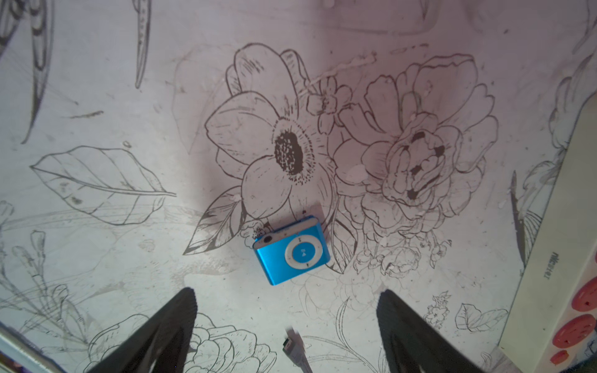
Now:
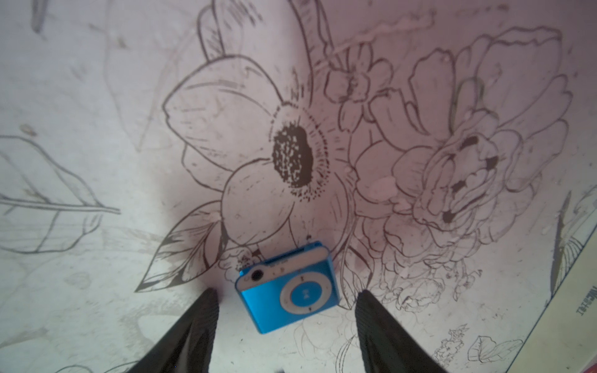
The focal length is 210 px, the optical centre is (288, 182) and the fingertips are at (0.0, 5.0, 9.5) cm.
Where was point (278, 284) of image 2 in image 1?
[283, 243]
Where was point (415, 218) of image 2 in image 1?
[385, 195]
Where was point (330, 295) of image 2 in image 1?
[322, 254]
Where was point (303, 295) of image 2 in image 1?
[301, 253]
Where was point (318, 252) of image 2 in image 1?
[311, 221]
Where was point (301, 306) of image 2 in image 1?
[300, 262]
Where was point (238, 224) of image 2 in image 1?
[253, 202]
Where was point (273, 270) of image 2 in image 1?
[279, 235]
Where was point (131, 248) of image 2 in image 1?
[182, 221]
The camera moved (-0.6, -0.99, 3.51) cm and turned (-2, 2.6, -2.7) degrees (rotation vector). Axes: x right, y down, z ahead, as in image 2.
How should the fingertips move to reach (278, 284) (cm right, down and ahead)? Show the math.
Same point in image 1: (283, 243)
Lens distortion: small
Without the rotation = (283, 243) rotated by (2, -2.6, 2.7) degrees = (271, 235)
Parallax in y = 235 - 284 = -49 px
Pixels from centre = 235 - 182 = 53 px
Depth = (focal length * move down - pixels from centre * move ahead) / parallax = (210 * (-0.99) - 53 * 3.51) / (-49) = (-207.9 - 186.03) / (-49) = -393.93 / (-49) = 8.0 cm
Right of the camera ~ -0.4 cm
Down from the camera ~ 3.6 cm
Offset = (right, down, depth) - fingertips = (-0.4, 3.6, 8.0) - (0.0, 5.0, 9.5) = (-0.4, -1.4, -1.5) cm
Between the fingers? no
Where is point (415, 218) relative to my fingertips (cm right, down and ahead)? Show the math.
Same point in image 1: (385, 195)
Lens distortion: small
Without the rotation = (385, 195) rotated by (2, -2.6, 2.7) degrees = (373, 192)
Parallax in x = 373 - 415 = -42 px
Pixels from centre = 373 - 288 = 85 px
Depth = (focal length * move right - pixels from centre * move ahead) / parallax = (210 * (-0.6) - 85 * 3.51) / (-42) = (-126 - 298.35) / (-42) = -424.35 / (-42) = 10.1 cm
Right of the camera = (x - centre x) * depth / focal length = (415 - 288) * 10.1 / 210 = 6.1 cm
Down from the camera = (y - centre y) * depth / focal length = (218 - 182) * 10.1 / 210 = 1.7 cm
Offset = (right, down, depth) - fingertips = (6.1, 1.7, 10.1) - (0.0, 5.0, 9.5) = (6.1, -3.3, 0.6) cm
Between the fingers? no
